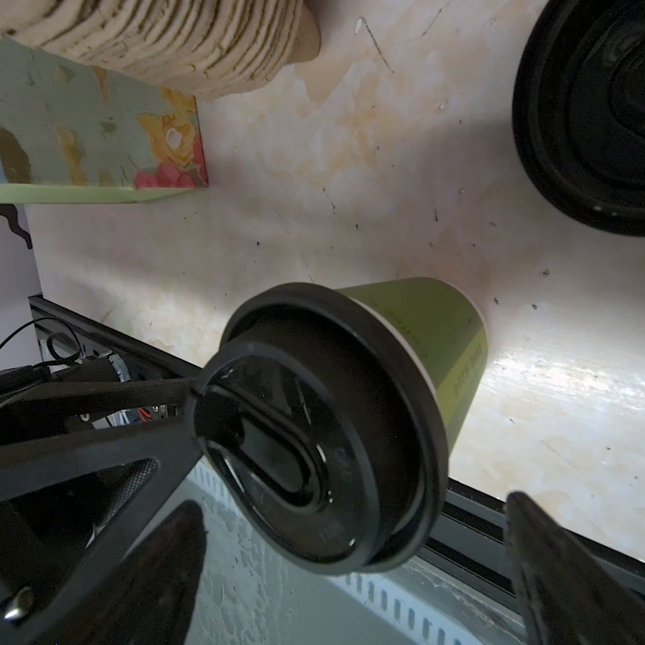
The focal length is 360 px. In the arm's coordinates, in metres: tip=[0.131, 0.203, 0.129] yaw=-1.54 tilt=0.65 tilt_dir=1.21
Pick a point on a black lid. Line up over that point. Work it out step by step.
Black lid: at (328, 425)
Spot straight below the gripper: (360, 515)
Error right in the picture ≈ -0.009 m
Error up in the picture ≈ 0.022 m
Picture right, in the arm's axes = (cos(yaw), sin(yaw)) = (cos(-1.54), sin(-1.54)) = (0.031, -1.000)
Picture up, in the arm's axes = (-sin(yaw), cos(yaw)) = (1.000, 0.031)
Move = error right * picture right + error up * picture up = -0.009 * (0.031, -1.000) + 0.022 * (1.000, 0.031) = (0.022, 0.010) m
New position = tip + move = (0.131, 0.203) + (0.022, 0.010) = (0.153, 0.213) m
Length of the move = sqrt(0.022^2 + 0.010^2) = 0.024 m
Already lined up (within 0.02 m)? 0.024 >= 0.02, so no
